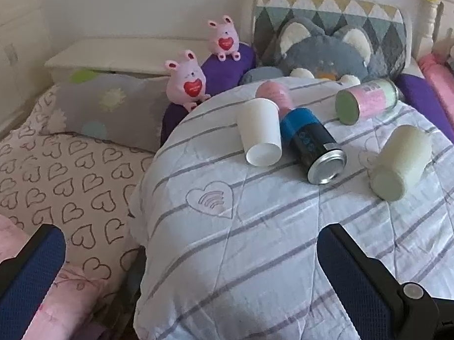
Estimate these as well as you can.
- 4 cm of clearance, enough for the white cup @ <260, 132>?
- No
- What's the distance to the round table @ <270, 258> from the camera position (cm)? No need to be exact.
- Approx. 32 cm
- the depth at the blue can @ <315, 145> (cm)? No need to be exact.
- Approx. 39 cm
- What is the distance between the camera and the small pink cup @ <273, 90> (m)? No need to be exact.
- Approx. 0.50 m
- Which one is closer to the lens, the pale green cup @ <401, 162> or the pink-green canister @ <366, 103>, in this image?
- The pale green cup
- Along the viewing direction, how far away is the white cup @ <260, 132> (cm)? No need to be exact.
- Approx. 42 cm
